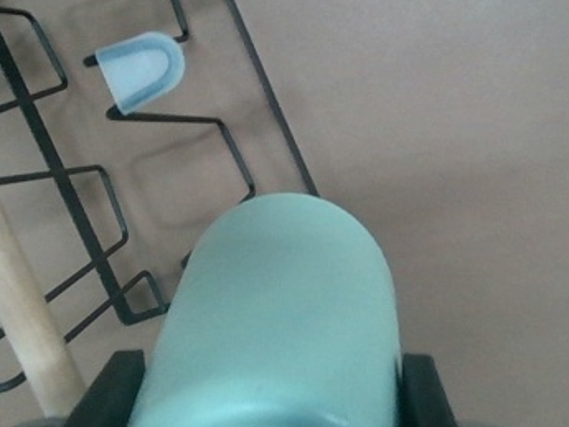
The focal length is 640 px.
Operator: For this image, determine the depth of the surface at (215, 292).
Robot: About 145 millimetres.
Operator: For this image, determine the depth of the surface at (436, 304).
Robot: About 354 millimetres.
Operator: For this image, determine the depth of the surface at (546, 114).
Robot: About 319 millimetres.
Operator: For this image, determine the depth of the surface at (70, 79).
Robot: About 354 millimetres.
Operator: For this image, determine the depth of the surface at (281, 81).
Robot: About 336 millimetres.
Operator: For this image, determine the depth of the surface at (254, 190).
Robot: About 353 millimetres.
